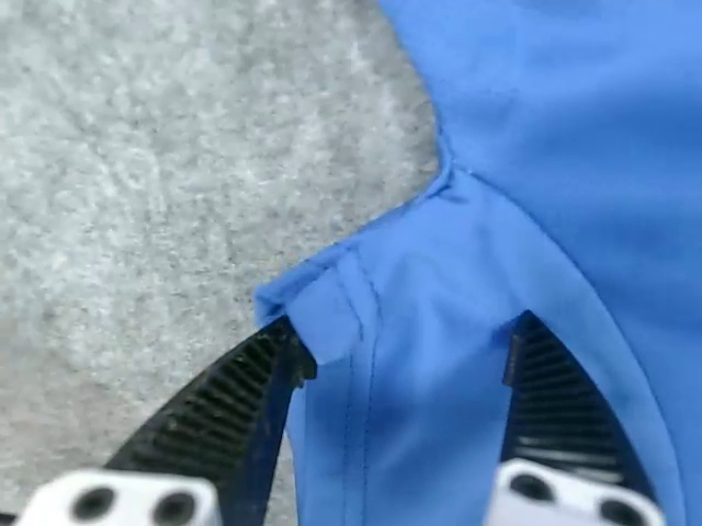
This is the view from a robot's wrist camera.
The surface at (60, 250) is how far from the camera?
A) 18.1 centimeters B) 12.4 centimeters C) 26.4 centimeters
B)
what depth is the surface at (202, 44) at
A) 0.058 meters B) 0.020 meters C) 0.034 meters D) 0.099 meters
D)
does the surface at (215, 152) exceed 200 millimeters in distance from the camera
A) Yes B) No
B)
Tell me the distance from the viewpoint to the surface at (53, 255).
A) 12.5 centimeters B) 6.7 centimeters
A)
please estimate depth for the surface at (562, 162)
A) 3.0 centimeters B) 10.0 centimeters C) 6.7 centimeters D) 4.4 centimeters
B)
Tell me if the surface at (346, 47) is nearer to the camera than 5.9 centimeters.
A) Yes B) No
B)
